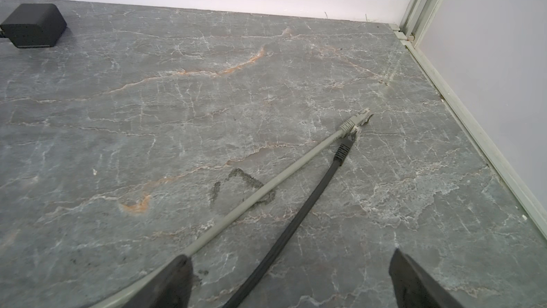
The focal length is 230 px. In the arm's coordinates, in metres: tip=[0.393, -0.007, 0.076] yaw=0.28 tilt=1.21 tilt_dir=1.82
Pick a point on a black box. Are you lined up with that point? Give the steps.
Black box: pixel (35, 24)
Going straight down, the gripper lands at: (281, 299)
Gap right in the picture ~ -0.270 m
Gap up in the picture ~ 0.224 m
Picture right, in the arm's axes = (cos(yaw), sin(yaw)) = (cos(0.28), sin(0.28)) = (0.961, 0.276)
Picture up, in the arm's axes = (-sin(yaw), cos(yaw)) = (-0.276, 0.961)
Move = gap right * picture right + gap up * picture up = -0.270 * (0.961, 0.276) + 0.224 * (-0.276, 0.961) = (-0.321, 0.141) m
Target = tip + move = (0.393, -0.007) + (-0.321, 0.141) = (0.072, 0.134) m
Length of the move = sqrt((-0.321)**2 + 0.141**2) = 0.351 m
Lined up (within 0.02 m)? 0.351 >= 0.02, so no
